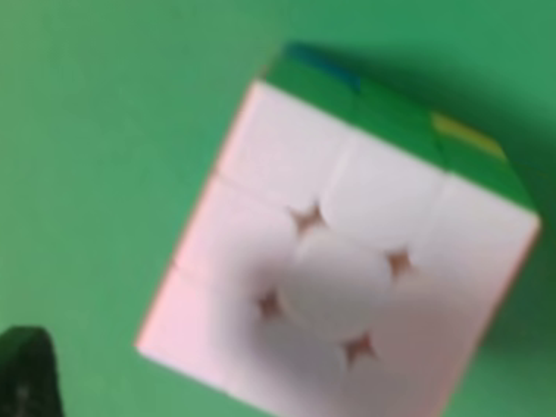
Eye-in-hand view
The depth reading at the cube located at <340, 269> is 15.6 cm.
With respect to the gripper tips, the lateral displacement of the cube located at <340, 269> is 0.7 cm to the left.
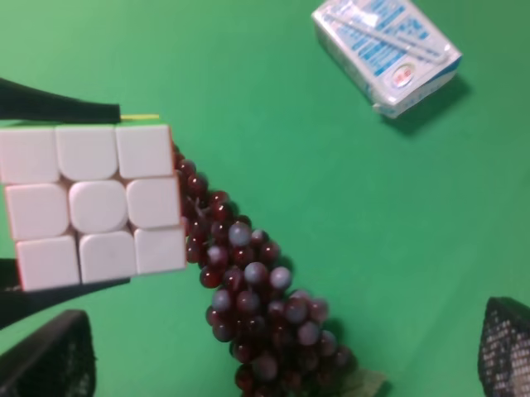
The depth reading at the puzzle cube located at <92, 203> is 17.4 cm.
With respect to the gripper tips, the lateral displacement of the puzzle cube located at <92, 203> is 6.4 cm to the left.
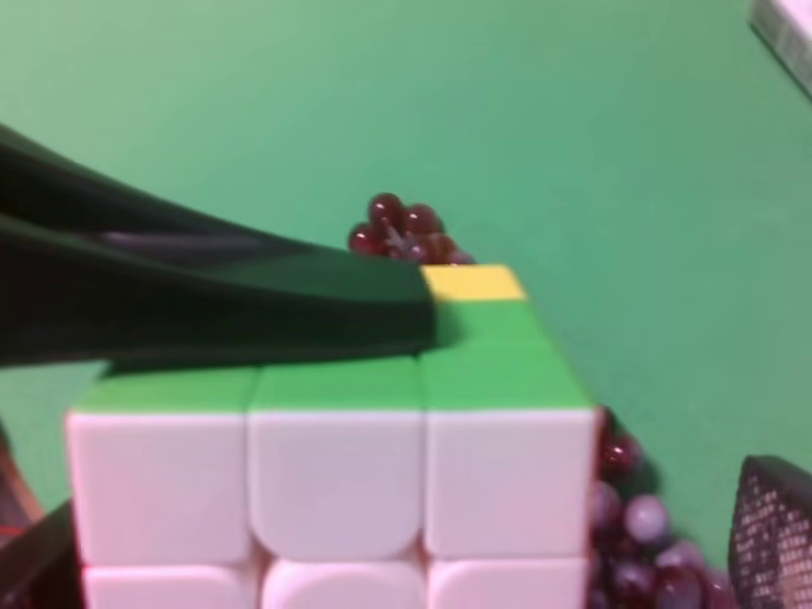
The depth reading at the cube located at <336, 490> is 8.4 cm.
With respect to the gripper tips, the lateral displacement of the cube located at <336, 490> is 1.2 cm to the left.
